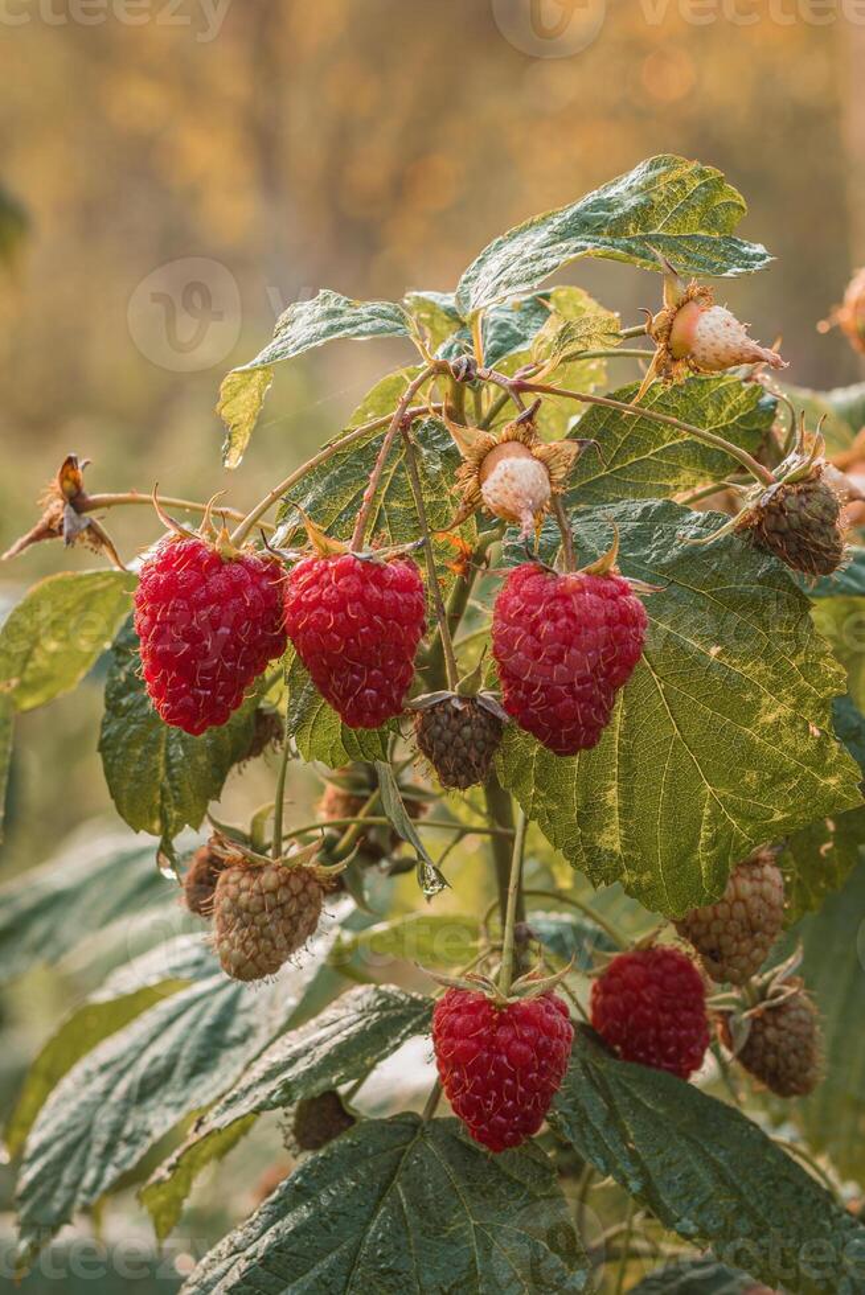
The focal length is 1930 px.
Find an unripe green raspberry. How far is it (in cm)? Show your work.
Location: (740, 921)
Edges: (710, 975), (774, 855)
Apparent size = √((774 - 710)² + (975 - 855)²) = 136 px
Real size ≈ 1.8 cm
Distance = focal length × real size / apparent size = 1930 × 1.8 / 136 = 25.5 cm
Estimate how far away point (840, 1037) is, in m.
0.362
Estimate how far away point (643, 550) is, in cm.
23.6
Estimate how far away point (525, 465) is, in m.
0.214
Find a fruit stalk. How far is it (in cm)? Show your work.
Location: (431, 567)
Edges: (408, 430), (453, 691)
Apparent size = √((453 - 408)² + (691 - 430)²) = 265 px
Real size ≈ 3.1 cm
Distance = focal length × real size / apparent size = 1930 × 3.1 / 265 = 22.6 cm
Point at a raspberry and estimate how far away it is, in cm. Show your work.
Location: (206, 629)
Edges: (191, 732), (214, 547)
Apparent size = √((214 - 191)² + (732 - 547)²) = 186 px
Real size ≈ 2.2 cm
Distance = focal length × real size / apparent size = 1930 × 2.2 / 186 = 22.8 cm
